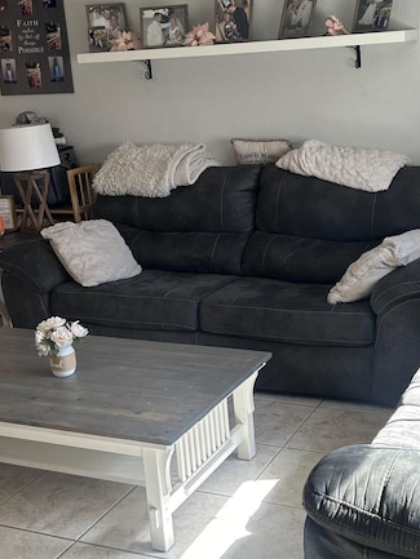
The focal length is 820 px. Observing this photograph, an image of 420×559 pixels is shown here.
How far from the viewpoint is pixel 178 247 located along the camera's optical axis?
14.2 ft

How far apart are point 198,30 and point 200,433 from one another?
2360 millimetres

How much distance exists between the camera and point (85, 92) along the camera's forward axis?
4.98 m

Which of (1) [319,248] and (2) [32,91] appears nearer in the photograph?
(1) [319,248]

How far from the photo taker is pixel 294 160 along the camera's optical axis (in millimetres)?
4168

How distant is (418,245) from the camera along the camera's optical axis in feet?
11.4

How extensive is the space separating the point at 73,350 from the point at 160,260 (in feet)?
4.56

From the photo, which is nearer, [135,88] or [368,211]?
[368,211]

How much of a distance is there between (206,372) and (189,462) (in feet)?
1.14

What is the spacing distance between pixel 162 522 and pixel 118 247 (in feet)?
6.45

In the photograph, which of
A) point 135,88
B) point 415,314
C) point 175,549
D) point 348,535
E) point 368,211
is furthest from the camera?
point 135,88

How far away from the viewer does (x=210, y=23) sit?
4480 mm

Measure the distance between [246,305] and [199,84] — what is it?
1.55 metres

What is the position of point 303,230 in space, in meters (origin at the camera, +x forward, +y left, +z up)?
(4.10, -0.47, 0.25)

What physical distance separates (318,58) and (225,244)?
109 centimetres

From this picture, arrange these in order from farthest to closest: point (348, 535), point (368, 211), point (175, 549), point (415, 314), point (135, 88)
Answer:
point (135, 88) > point (368, 211) > point (415, 314) > point (175, 549) > point (348, 535)

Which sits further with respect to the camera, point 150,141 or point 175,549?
point 150,141

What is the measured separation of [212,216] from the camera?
432 cm

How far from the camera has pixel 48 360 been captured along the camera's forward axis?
3224 mm

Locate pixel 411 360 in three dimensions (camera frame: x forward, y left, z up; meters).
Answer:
(3.30, -0.83, -0.33)

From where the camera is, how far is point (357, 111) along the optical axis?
4214 mm

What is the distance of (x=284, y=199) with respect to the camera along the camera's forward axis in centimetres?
415

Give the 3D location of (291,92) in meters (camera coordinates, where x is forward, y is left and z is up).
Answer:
(4.37, -0.44, 1.01)
